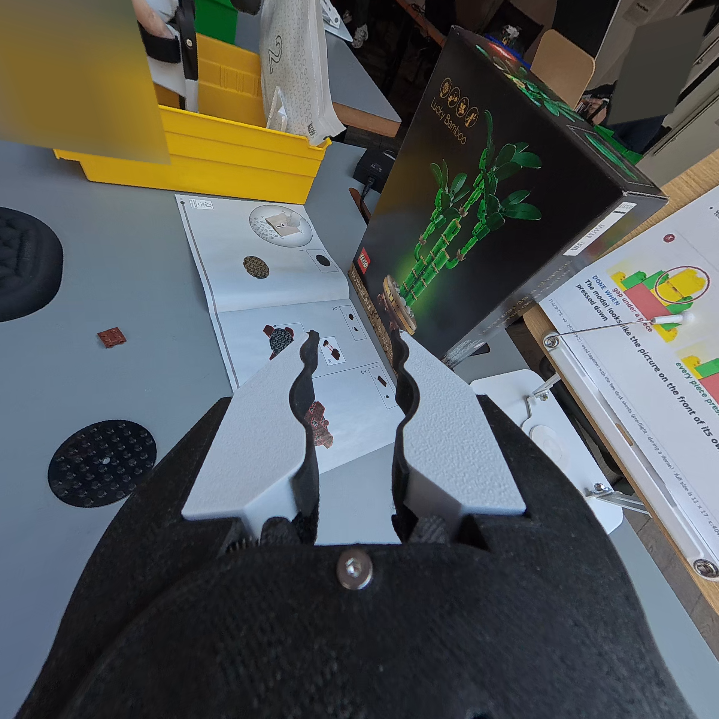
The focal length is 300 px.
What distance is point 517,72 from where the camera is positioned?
21.5cm

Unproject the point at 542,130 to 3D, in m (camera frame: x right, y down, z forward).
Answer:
(0.113, -0.142, 0.187)

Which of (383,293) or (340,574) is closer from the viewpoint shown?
(340,574)

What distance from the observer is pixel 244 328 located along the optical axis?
0.330 meters

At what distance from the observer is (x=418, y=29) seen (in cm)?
195.6

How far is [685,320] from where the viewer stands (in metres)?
0.236

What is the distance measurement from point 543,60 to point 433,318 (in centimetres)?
206.5

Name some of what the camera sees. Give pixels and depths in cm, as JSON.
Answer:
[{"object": "stand", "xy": [558, 442], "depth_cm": 40.8}, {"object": "open instruction booklet", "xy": [272, 296], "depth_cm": 35.8}, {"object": "black round studded plate", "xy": [102, 463], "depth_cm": 22.7}, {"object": "small reddish-brown plate", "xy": [112, 337], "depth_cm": 27.1}, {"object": "yellow bin", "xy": [218, 155], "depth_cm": 36.7}]

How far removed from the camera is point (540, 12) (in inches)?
146.82

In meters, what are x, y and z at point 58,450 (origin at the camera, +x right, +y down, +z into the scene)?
(-0.220, 0.067, 0.221)

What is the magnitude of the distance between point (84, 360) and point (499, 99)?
380 millimetres

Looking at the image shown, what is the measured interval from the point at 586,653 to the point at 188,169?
0.491 metres

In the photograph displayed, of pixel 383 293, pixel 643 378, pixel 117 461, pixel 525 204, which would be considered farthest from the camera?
pixel 383 293

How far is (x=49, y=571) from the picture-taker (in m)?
0.192

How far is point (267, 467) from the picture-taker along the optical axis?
7.2 centimetres

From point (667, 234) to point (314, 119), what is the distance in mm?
375

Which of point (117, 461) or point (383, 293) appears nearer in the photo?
point (117, 461)

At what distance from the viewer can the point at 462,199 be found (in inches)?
9.65
